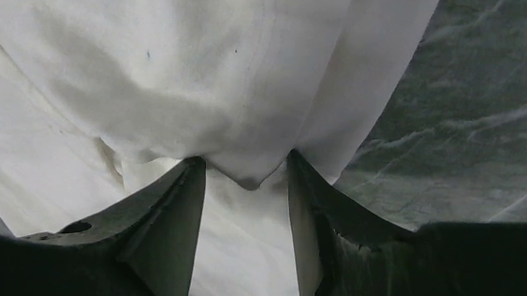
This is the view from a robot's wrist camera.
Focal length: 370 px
Are the gripper fingertips closer than 1.1 inches to the cloth at (230, 27)? Answer: no
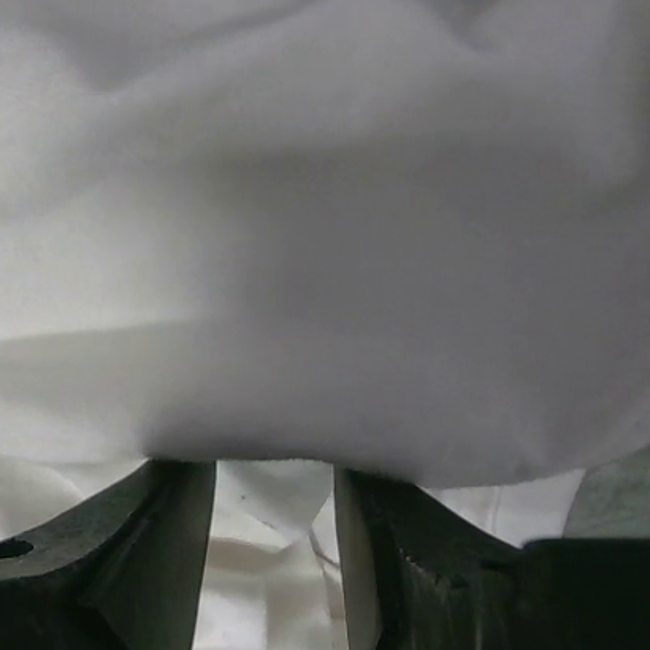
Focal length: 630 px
Are the gripper fingertips closer than 4 inches to the cloth at (432, 237)? Answer: yes
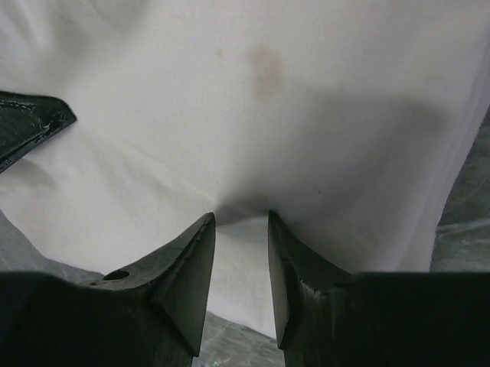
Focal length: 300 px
Are the gripper fingertips closer than 1 inch to the cloth at (331, 114)? Answer: no
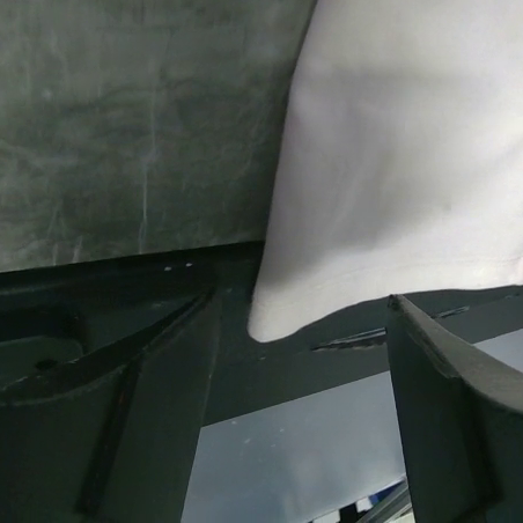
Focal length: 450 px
Are the gripper fingertips closer than 2 inches to the cloth at (490, 118)? Answer: no
